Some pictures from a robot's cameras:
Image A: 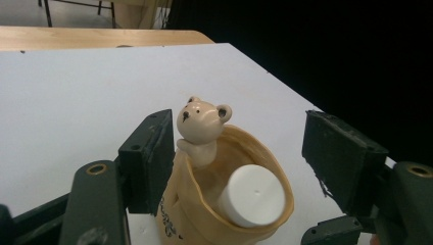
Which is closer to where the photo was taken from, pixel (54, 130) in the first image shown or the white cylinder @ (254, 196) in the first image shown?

Pretty sure it's the white cylinder @ (254, 196) in the first image shown.

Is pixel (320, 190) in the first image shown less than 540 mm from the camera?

Yes.

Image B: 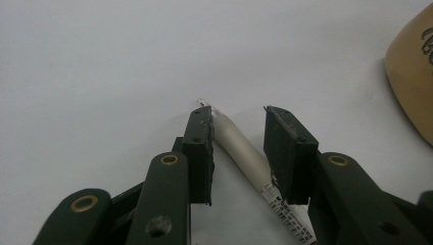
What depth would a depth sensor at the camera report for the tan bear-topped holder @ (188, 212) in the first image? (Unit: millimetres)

Looks like 117 mm.

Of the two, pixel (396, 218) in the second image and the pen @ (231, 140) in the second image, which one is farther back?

The pen @ (231, 140) in the second image is the more distant one.

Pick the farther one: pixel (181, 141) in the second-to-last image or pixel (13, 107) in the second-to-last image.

Pixel (13, 107) in the second-to-last image is the more distant one.

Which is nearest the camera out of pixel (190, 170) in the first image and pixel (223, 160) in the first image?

Pixel (190, 170) in the first image is nearer the lens.

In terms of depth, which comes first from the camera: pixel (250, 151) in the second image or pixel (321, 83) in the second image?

Pixel (250, 151) in the second image is closest.

